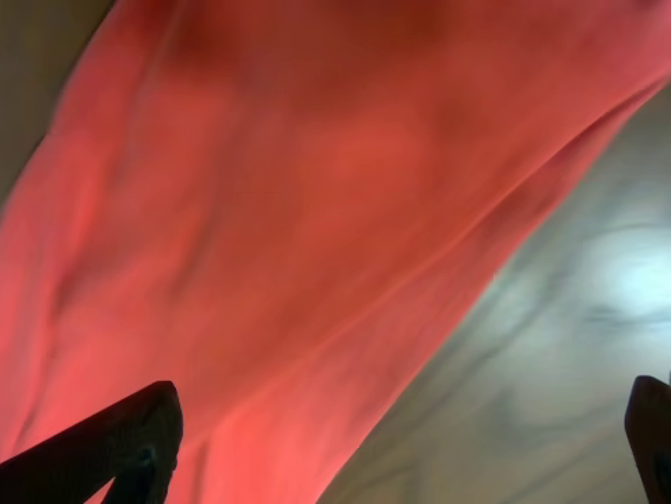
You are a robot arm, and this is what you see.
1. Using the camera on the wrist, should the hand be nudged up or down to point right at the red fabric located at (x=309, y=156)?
up
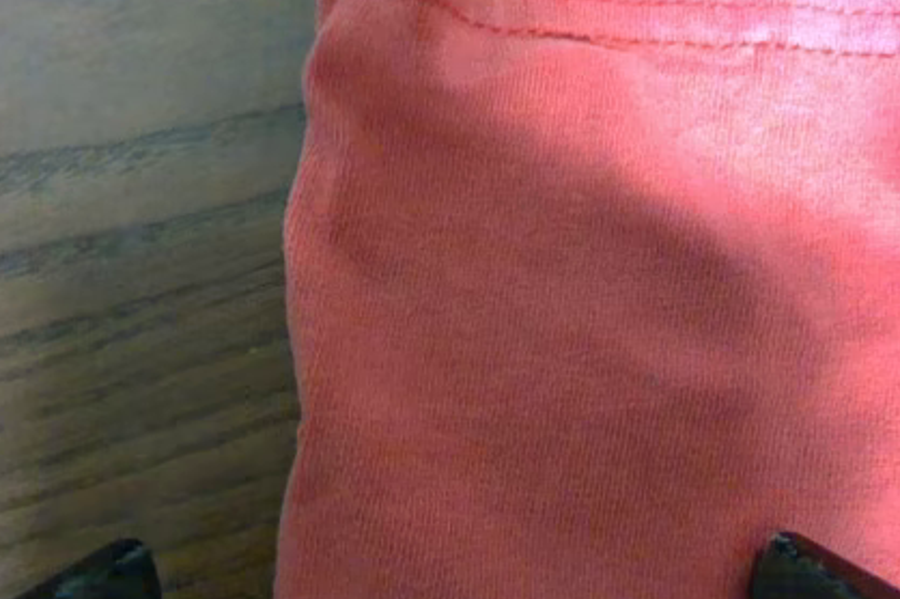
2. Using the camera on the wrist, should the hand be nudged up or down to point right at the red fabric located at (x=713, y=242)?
up
